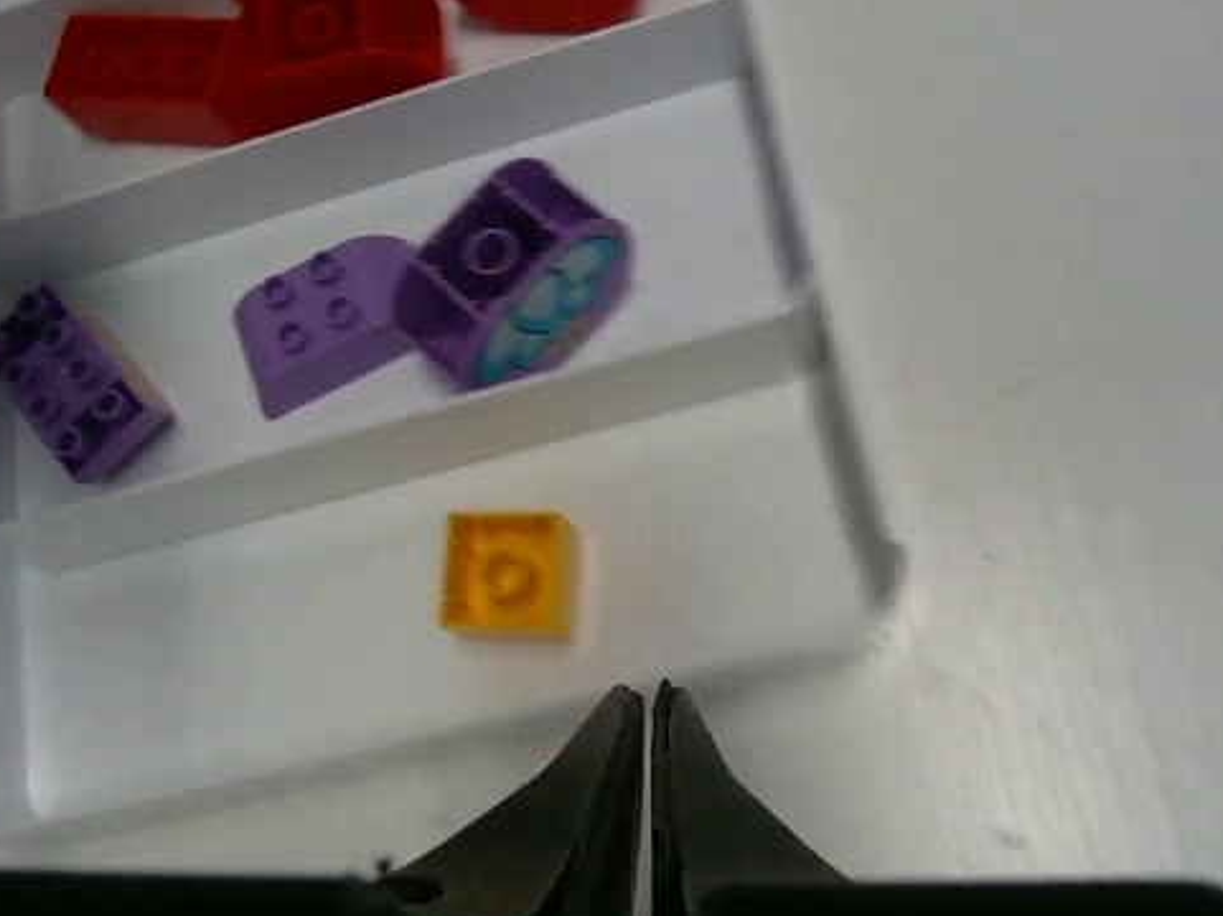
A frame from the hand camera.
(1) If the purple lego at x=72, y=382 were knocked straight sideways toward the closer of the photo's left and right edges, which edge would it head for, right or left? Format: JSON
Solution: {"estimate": "left"}
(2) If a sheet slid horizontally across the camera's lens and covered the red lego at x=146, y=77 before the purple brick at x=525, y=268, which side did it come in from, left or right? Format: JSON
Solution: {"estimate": "left"}
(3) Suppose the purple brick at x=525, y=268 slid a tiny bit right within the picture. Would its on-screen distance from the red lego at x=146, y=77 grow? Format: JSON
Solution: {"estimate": "yes"}
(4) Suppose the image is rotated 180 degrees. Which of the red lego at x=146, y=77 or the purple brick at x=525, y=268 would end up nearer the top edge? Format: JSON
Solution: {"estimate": "the purple brick"}
